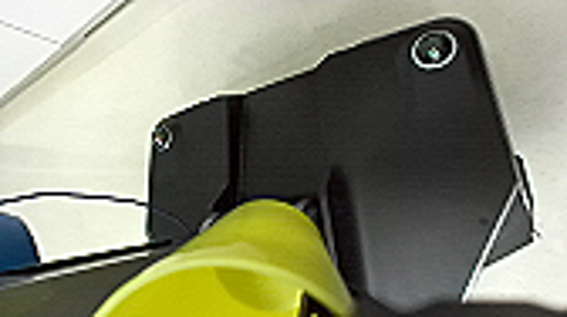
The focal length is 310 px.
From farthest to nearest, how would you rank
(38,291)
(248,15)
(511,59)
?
(248,15)
(511,59)
(38,291)

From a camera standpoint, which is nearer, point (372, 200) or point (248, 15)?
point (372, 200)

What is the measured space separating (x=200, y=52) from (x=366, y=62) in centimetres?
72.4

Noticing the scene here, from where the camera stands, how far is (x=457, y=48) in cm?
40.8

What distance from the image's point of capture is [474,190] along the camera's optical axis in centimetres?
37.4

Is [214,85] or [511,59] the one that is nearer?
[511,59]

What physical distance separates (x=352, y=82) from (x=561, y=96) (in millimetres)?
422

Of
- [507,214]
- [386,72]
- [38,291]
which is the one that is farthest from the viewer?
[386,72]

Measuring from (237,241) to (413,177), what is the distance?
34.2 cm

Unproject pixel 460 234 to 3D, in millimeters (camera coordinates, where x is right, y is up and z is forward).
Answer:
(217, -93, 372)

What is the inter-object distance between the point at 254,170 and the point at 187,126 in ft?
0.624

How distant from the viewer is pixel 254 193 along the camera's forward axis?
1.862 ft

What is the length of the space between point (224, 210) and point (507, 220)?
1.355 ft

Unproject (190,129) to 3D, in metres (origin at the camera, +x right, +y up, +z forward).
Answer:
(-0.196, 0.061, 0.647)

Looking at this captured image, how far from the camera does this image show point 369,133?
0.445 meters

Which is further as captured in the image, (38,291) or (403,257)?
(403,257)

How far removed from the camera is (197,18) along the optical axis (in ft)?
3.425

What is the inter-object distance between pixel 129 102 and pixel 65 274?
115.3cm

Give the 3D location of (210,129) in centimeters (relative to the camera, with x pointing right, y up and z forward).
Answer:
(-14.6, 5.8, 61.7)

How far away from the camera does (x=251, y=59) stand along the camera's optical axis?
0.930 meters

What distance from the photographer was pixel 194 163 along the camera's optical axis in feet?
2.036

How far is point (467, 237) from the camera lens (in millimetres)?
368

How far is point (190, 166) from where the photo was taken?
62.4cm
